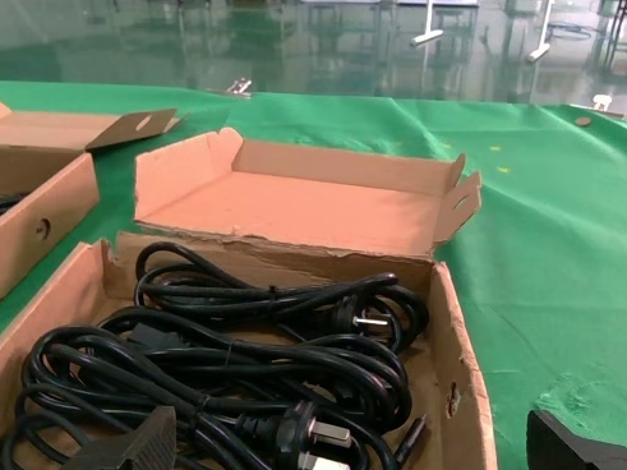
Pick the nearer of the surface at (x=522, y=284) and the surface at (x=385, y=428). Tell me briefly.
The surface at (x=385, y=428) is nearer.
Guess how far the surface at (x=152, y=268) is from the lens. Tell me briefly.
359 mm, roughly.
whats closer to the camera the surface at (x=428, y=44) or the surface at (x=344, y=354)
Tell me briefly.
Going with the surface at (x=344, y=354).
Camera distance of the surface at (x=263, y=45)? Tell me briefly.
3604 mm from the camera.
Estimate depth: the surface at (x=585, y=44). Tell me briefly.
Looks like 3423 mm.
